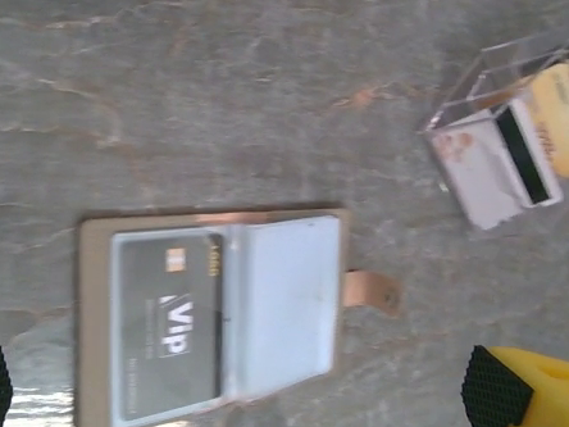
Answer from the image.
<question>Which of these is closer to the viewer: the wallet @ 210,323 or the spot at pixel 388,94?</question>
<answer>The wallet @ 210,323</answer>
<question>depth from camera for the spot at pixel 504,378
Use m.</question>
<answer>0.088 m</answer>
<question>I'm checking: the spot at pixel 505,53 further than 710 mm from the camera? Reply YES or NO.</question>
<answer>NO</answer>
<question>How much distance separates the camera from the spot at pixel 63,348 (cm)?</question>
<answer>22.1 cm</answer>
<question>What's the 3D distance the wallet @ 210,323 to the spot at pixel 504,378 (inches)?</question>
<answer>7.3 in</answer>
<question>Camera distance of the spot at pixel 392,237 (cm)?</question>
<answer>34.1 cm</answer>
